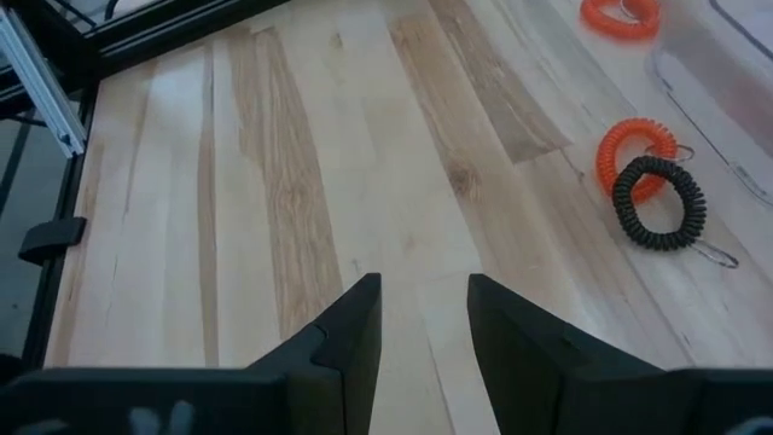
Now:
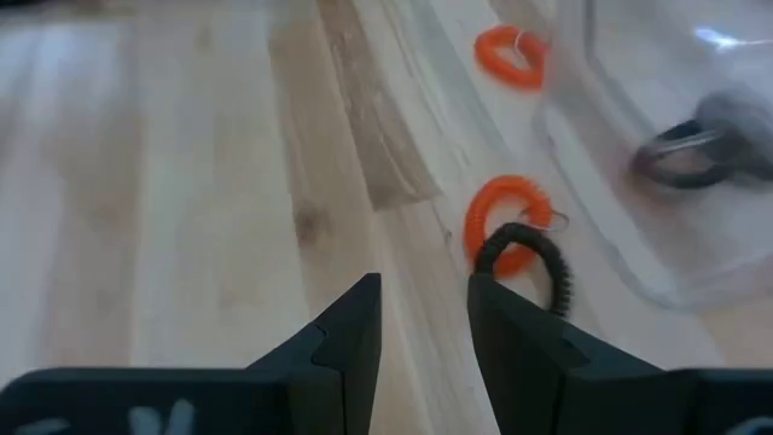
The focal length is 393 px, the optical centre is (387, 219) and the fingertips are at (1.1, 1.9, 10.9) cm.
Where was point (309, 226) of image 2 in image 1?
[461, 181]
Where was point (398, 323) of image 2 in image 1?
[550, 248]
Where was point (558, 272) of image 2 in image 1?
[688, 195]
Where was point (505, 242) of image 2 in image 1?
[637, 174]
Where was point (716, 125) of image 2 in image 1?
out of view
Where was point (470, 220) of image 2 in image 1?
[601, 160]
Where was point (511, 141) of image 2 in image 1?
[627, 90]
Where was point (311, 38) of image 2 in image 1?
[427, 27]
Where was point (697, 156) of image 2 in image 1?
out of view
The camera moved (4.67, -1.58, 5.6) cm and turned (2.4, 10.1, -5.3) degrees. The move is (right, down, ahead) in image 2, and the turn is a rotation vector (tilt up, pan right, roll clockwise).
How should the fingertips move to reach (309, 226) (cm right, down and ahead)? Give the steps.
Same point in image 1: (461, 181)
Lens distortion: small
Without the rotation = (461, 181) rotated by (-2.4, -10.1, 5.3) degrees = (393, 202)
Shift in x = 393 - 309 = 84 px
Pixels from centre = 393 - 387 = 6 px
Depth = (focal length * move right - pixels from centre * move ahead) / shift = (393 * 4.67 - 6 * 5.6) / 84 = (1835.31 - 33.6) / 84 = 1801.71 / 84 = 21.4 cm
Right of the camera = (x - centre x) * depth / focal length = (309 - 387) * 21.4 / 393 = -4.2 cm
Down from the camera = (y - centre y) * depth / focal length = (226 - 219) * 21.4 / 393 = 0.4 cm
Offset = (right, down, depth) - fingertips = (-4.2, 0.4, 21.4) - (1.1, 1.9, 10.9) = (-5.3, -1.5, 10.5) cm
Would the fingertips close on that exact spot? no
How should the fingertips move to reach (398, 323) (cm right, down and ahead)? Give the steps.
Same point in image 1: (550, 248)
Lens distortion: small
Without the rotation = (550, 248) rotated by (-2.4, -10.1, 5.3) degrees = (470, 274)
Shift in x = 470 - 398 = 72 px
Pixels from centre = 470 - 387 = 83 px
Depth = (focal length * move right - pixels from centre * move ahead) / shift = (393 * 4.67 - 83 * 5.6) / 72 = (1835.31 - 464.8) / 72 = 1370.51 / 72 = 19.0 cm
Right of the camera = (x - centre x) * depth / focal length = (398 - 387) * 19.0 / 393 = 0.5 cm
Down from the camera = (y - centre y) * depth / focal length = (323 - 219) * 19.0 / 393 = 5.0 cm
Offset = (right, down, depth) - fingertips = (0.5, 5.0, 19.0) - (1.1, 1.9, 10.9) = (-0.6, 3.1, 8.1) cm
Would the fingertips close on that exact spot? no
